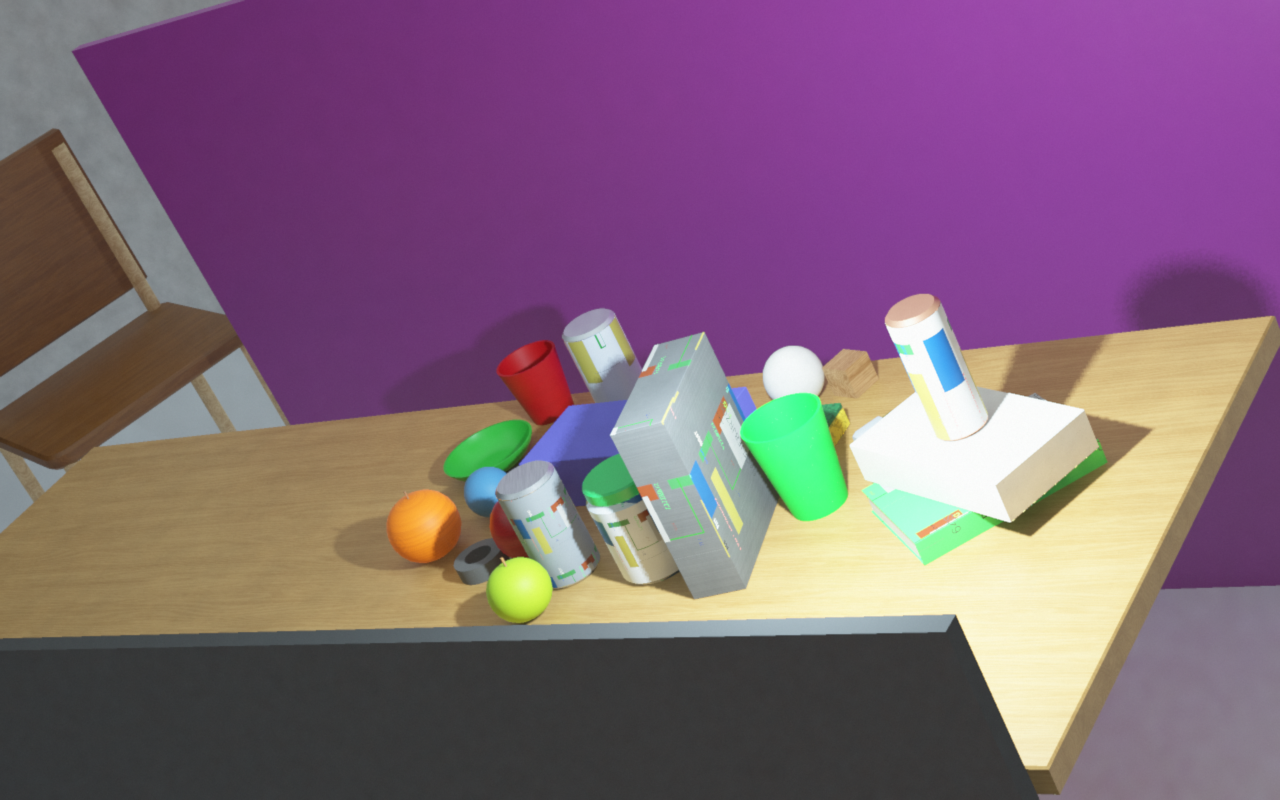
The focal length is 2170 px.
**Question:** Is the cup at [537, 381] nearer the camera than the can at [548, 523] is?
**Answer:** no

**Question:** How far does the box at [696, 466] lie from the point of view of this shot? Roughly is fine.
**Answer:** 2.0 m

**Question:** hey which is further back, pixel [536, 601] or pixel [460, 95]
**Answer:** pixel [460, 95]

